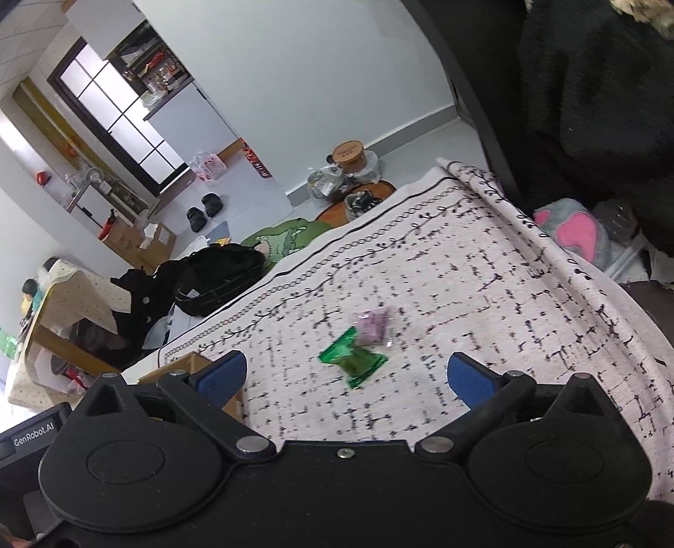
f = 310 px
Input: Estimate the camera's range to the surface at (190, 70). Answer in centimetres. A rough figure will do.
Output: 90cm
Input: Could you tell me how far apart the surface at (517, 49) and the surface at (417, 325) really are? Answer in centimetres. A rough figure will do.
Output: 34cm
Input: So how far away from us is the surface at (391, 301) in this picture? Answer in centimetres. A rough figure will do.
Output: 37cm
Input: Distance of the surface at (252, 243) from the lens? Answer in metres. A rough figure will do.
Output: 1.44m
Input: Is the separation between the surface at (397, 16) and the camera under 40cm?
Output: nope
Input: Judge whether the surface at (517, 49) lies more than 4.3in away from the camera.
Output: yep
